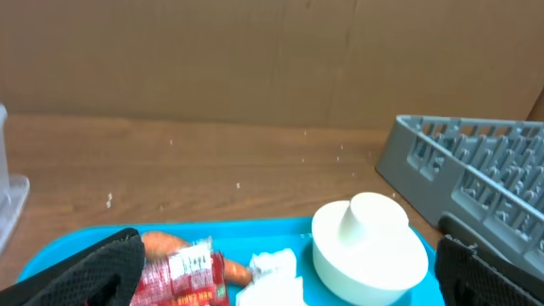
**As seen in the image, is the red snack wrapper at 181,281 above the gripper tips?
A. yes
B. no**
B.

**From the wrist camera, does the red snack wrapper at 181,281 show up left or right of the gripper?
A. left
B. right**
A.

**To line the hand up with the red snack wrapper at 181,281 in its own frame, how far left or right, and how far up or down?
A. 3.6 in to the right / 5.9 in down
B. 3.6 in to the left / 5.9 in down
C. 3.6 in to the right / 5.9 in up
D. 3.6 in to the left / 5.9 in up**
B.

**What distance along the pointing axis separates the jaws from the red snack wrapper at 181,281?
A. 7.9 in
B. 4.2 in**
B.

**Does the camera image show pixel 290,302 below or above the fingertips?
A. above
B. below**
B.

